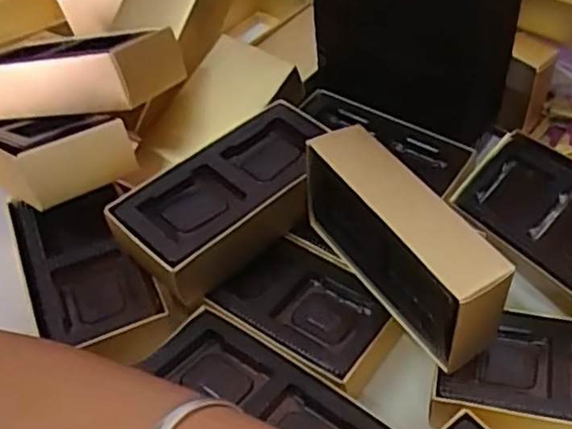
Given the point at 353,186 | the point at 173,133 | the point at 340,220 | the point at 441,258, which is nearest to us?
the point at 441,258

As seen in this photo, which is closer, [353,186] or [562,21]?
[353,186]

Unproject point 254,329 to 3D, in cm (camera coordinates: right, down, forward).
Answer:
(-1.4, 5.5, 31.6)

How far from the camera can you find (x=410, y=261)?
0.274 m

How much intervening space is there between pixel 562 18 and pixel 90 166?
300mm

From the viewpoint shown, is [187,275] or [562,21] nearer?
[187,275]

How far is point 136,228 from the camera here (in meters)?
0.321

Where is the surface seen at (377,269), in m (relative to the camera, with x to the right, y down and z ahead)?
(0.045, 0.027, 0.314)

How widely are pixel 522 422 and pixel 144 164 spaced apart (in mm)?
247

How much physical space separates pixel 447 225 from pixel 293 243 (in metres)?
0.099

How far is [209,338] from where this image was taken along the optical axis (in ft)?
1.040

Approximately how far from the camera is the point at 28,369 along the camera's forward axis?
0.845ft

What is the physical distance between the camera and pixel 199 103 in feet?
1.335

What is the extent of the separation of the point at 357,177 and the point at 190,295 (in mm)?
98

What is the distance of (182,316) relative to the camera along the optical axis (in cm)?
32.4

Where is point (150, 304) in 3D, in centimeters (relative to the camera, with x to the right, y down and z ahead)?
(-6.8, 4.6, 34.8)

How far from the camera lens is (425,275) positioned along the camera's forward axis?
10.27 inches

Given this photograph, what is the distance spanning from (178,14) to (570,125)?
0.913 feet

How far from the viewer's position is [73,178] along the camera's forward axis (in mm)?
407

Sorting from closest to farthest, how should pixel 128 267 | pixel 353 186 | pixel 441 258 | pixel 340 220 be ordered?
pixel 441 258 < pixel 353 186 < pixel 340 220 < pixel 128 267

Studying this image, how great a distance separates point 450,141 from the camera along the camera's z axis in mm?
384

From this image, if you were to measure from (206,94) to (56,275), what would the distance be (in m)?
0.135
